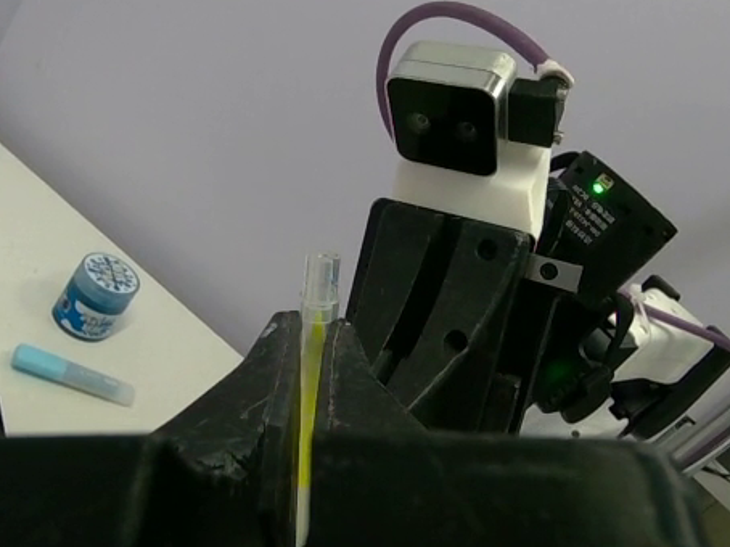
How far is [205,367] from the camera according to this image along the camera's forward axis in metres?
0.742

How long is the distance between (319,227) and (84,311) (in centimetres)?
29.7

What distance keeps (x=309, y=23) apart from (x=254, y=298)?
1.154 ft

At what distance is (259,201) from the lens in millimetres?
802

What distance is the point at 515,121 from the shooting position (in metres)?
0.224

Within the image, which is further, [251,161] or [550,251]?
[251,161]

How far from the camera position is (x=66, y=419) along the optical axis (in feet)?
1.819

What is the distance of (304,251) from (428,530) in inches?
30.69

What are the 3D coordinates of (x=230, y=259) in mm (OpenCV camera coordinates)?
(-178, -18, 831)

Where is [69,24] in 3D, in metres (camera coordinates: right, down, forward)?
(-0.386, -0.325, 0.802)

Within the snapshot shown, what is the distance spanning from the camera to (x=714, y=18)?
628mm

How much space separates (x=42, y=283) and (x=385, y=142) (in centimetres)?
41.6

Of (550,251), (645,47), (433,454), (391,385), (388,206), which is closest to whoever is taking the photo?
(433,454)

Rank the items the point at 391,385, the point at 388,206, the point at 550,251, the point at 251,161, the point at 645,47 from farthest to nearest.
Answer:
the point at 251,161, the point at 645,47, the point at 550,251, the point at 388,206, the point at 391,385

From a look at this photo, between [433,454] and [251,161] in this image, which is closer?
[433,454]

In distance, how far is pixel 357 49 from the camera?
2.385ft

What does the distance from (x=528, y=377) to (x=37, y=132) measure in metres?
0.839

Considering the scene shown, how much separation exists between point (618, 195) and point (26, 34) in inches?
32.82

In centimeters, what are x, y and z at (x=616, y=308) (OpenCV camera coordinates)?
(12.9, 1.8, 33.0)

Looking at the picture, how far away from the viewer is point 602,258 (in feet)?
0.919

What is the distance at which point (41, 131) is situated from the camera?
2.790ft

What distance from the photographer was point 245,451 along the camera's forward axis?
0.238 ft
